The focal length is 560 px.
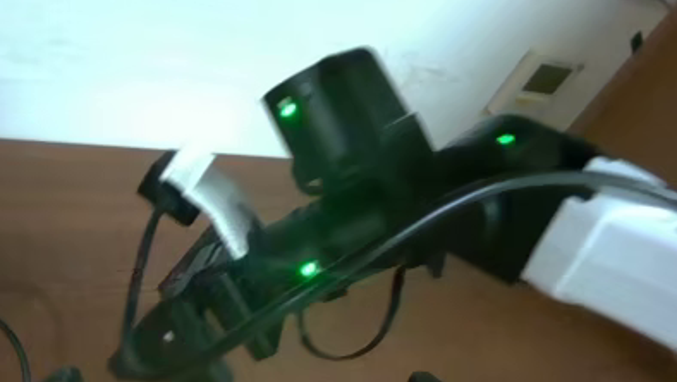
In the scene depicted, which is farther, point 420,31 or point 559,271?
point 420,31

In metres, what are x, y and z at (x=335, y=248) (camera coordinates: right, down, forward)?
(-0.002, 0.033, 0.322)

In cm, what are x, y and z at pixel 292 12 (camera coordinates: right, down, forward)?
(-5.7, -21.8, 68.6)

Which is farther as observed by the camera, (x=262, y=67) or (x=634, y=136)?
(x=634, y=136)

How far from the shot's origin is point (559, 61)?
0.960 meters

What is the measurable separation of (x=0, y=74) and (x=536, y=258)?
581 mm

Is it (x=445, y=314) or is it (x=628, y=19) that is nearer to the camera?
(x=445, y=314)

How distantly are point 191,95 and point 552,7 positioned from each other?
54.4 centimetres

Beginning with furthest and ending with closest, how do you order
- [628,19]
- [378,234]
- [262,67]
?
[628,19] > [262,67] > [378,234]

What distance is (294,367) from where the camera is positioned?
0.606 meters

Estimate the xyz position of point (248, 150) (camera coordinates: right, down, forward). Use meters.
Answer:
(-0.136, -0.060, 0.825)

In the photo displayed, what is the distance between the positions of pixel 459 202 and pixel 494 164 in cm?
2.9

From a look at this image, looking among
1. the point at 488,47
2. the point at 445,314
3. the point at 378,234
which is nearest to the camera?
the point at 378,234

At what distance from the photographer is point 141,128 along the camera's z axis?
0.713 metres

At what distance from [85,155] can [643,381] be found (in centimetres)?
85.5

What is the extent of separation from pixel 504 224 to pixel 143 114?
0.546m

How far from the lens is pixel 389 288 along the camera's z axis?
770 millimetres

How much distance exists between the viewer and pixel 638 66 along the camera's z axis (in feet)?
3.410

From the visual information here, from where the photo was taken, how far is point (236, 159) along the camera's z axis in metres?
0.814

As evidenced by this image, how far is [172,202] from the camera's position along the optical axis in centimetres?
32.6

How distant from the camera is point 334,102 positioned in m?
0.311

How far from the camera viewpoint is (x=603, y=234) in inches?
10.19

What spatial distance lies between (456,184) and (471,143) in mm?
22
